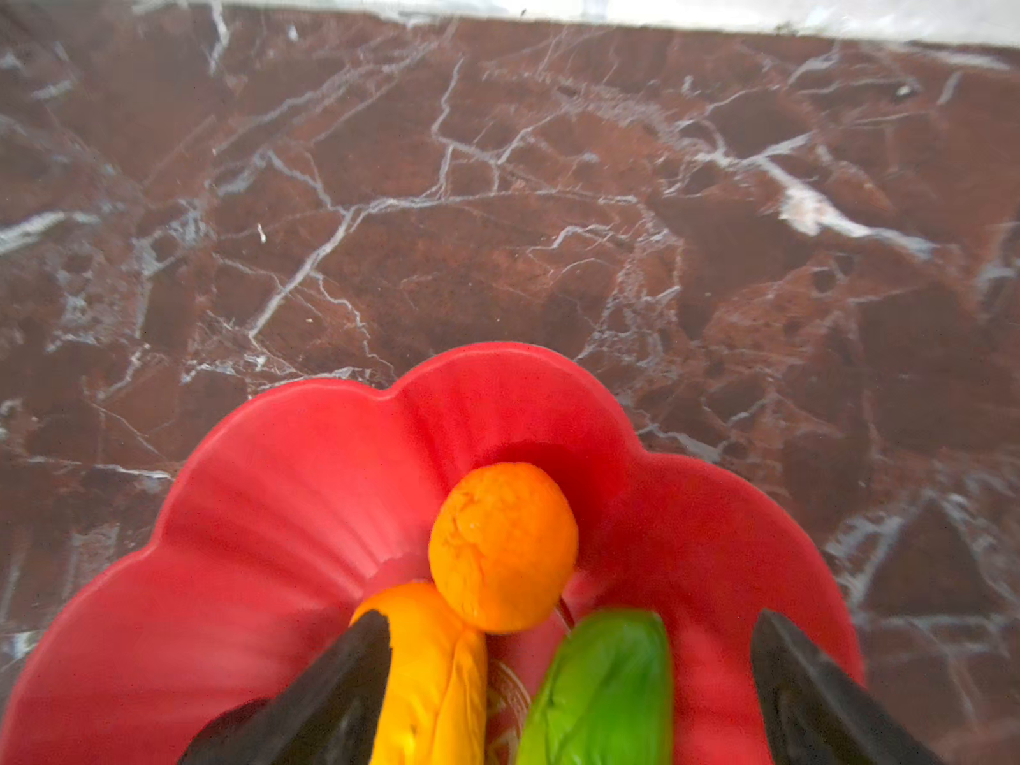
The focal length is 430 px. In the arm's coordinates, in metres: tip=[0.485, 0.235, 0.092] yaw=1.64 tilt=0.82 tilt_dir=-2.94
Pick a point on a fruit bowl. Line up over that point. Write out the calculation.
Fruit bowl: pixel (308, 492)
Going straight down, the gripper lands at: (589, 596)
Error right in the picture ≈ -0.099 m
Error up in the picture ≈ 0.034 m
Picture right, in the arm's axes = (cos(yaw), sin(yaw)) = (cos(1.64), sin(1.64)) = (-0.069, 0.998)
Picture up, in the arm's axes = (-sin(yaw), cos(yaw)) = (-0.998, -0.069)
Move = error right · picture right + error up · picture up = -0.099 · (-0.069, 0.998) + 0.034 · (-0.998, -0.069) = (-0.027, -0.101) m
Target = tip + move = (0.485, 0.235) + (-0.027, -0.101) = (0.458, 0.134) m
Distance to move = √((-0.027)² + (-0.101)²) = 0.105 m
Lined up already (within 0.02 m)? 0.105 ≥ 0.02, so no
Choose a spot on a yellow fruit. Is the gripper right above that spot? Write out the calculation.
Yellow fruit: pixel (503, 540)
Going straight down, the gripper lands at: (589, 596)
Error right in the picture ≈ -0.022 m
Error up in the picture ≈ 0.018 m
Picture right, in the arm's axes = (cos(yaw), sin(yaw)) = (cos(1.64), sin(1.64)) = (-0.069, 0.998)
Picture up, in the arm's axes = (-sin(yaw), cos(yaw)) = (-0.998, -0.069)
Move = error right · picture right + error up · picture up = -0.022 · (-0.069, 0.998) + 0.018 · (-0.998, -0.069) = (-0.016, -0.023) m
Target = tip + move = (0.485, 0.235) + (-0.016, -0.023) = (0.469, 0.212) m
Distance to move = √((-0.016)² + (-0.023)²) = 0.028 m
Lined up (within 0.02 m)? 0.028 ≥ 0.02, so no
